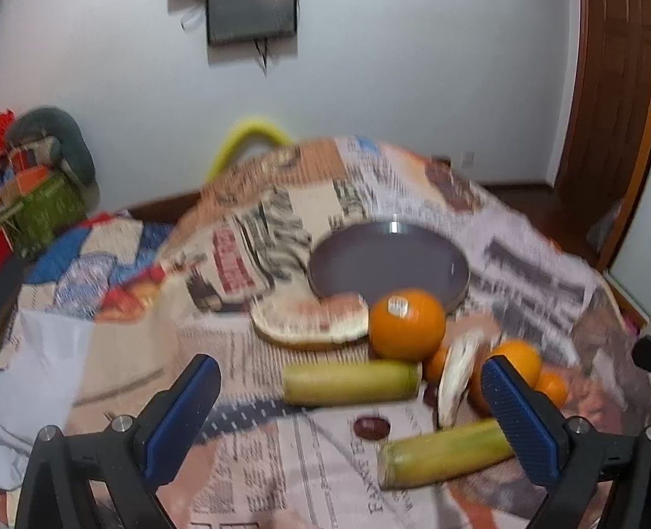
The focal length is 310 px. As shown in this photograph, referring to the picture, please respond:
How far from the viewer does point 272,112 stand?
1371 millimetres

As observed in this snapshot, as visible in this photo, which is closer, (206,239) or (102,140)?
(206,239)

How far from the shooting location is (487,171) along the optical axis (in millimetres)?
1849

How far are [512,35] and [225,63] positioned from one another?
164.2 cm

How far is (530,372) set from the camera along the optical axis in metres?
0.190

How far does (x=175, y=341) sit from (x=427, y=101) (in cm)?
168.4

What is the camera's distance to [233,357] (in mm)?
278

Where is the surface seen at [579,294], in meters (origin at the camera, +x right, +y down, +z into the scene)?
(0.357, 0.041, 0.334)

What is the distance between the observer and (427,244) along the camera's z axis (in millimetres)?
411

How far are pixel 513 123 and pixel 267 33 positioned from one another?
1606 mm

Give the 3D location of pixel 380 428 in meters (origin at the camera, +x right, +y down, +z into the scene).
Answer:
(0.040, 0.126, 0.214)

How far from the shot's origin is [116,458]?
2.03 inches

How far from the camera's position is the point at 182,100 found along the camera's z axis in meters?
1.218

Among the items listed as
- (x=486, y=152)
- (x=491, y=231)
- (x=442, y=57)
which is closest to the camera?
(x=491, y=231)

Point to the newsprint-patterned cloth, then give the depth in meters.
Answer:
(299, 500), 0.168 meters

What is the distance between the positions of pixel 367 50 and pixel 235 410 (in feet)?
5.179

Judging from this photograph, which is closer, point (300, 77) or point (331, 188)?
point (331, 188)

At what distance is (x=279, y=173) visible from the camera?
629mm
